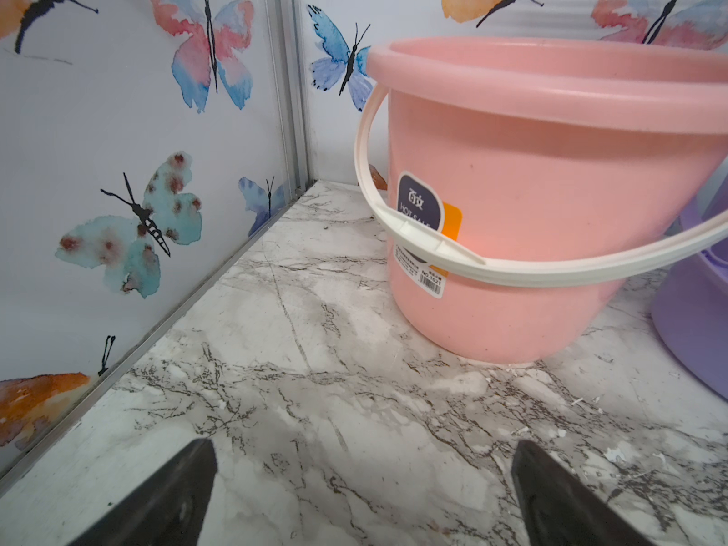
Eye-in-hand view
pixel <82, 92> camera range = 23.1 cm
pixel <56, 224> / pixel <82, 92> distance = 9.6 cm
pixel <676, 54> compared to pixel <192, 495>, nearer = pixel <192, 495>
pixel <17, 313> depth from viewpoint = 21.5 cm
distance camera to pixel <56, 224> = 22.9 cm
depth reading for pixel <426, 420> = 20.3 cm
